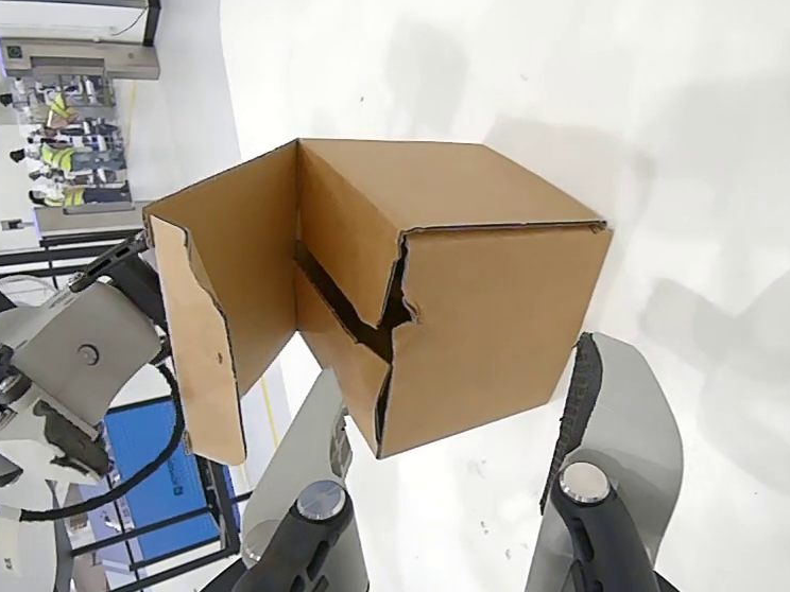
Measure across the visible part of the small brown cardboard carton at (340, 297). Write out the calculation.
True span: about 13.4 cm
Opposite edges: (166, 307), (595, 284)
Span in pixels = sqrt((595 - 166)^2 + (307 - 284)^2) = 430 px
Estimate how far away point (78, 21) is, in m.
3.515
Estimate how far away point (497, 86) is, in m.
0.200
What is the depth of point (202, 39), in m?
2.829
